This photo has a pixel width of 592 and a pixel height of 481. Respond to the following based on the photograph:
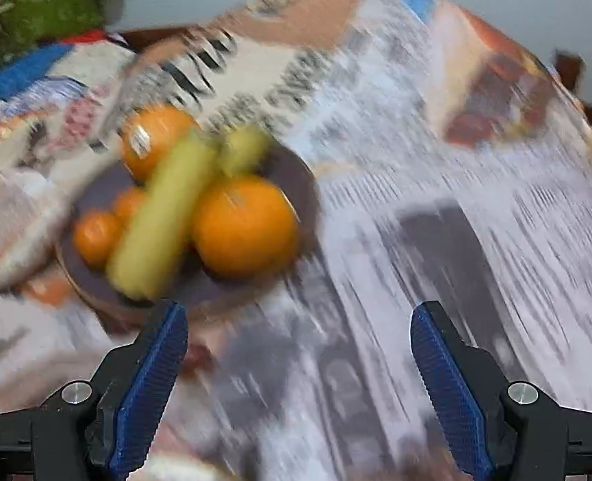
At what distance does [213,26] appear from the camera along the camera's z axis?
2.037ft

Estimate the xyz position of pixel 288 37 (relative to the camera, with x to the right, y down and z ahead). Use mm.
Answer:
(-10, -270, 520)

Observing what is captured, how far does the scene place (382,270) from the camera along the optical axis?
0.26 meters

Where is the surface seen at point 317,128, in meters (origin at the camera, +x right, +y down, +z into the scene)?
(0.021, -0.108, 0.403)

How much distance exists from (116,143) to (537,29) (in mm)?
1461

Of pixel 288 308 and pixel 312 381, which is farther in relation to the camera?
pixel 288 308

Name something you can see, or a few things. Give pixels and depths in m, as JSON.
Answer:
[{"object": "printed newspaper-pattern cloth", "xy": [446, 198], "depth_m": 0.307}, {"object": "sticker", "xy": [139, 135], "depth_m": 0.295}, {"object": "dark round plate", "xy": [302, 177], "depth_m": 0.308}]

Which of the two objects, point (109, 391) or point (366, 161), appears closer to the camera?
point (109, 391)

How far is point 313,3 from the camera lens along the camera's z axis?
552 millimetres

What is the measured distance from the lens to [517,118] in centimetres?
40.9

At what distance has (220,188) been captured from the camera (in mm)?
257

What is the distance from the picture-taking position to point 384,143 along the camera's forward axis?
35.7 centimetres

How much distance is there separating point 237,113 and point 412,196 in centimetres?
21.4

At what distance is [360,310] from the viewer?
0.795 ft

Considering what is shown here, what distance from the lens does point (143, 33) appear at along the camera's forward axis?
0.93m

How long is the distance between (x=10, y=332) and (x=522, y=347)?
333 mm

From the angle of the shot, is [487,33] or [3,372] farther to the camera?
[487,33]

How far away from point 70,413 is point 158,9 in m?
1.78
